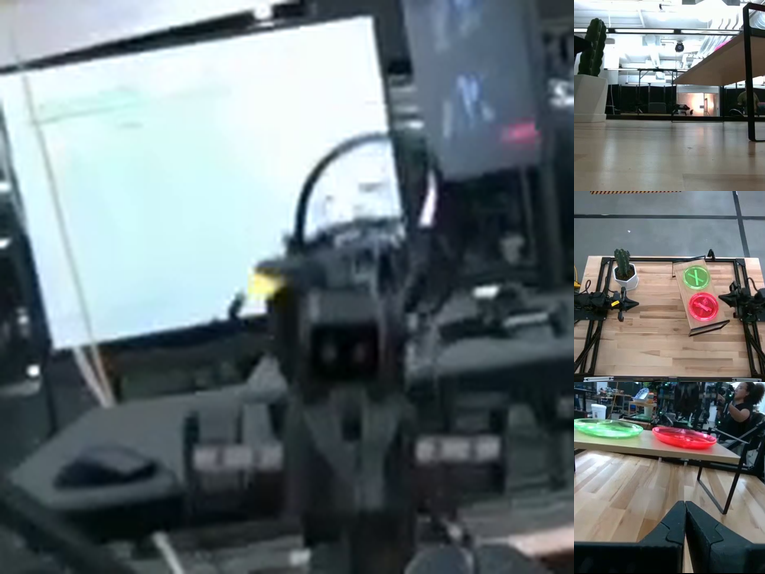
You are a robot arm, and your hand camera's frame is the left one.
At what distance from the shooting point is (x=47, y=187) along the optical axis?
370.1cm

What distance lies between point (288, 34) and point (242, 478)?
3.170 meters

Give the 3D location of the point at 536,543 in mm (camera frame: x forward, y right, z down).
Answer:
(881, 214, 219)

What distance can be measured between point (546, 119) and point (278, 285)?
0.571 m

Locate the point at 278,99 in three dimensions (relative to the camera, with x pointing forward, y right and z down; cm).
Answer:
(362.6, -1.6, -60.9)

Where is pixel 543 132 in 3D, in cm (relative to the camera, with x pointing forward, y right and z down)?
(111.8, 26.9, -16.0)

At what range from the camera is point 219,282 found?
12.011 ft

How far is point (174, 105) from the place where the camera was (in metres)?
3.670

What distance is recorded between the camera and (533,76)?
1100mm

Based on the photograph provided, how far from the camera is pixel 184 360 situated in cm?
371.8

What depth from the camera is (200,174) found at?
365.4cm

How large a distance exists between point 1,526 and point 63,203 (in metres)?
2.986

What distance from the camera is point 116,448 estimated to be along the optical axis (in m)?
1.222

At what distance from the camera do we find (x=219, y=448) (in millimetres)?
598

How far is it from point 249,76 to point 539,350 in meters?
2.661

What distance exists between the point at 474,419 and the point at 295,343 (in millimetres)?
116

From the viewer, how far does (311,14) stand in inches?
152.44

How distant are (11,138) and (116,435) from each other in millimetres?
2426
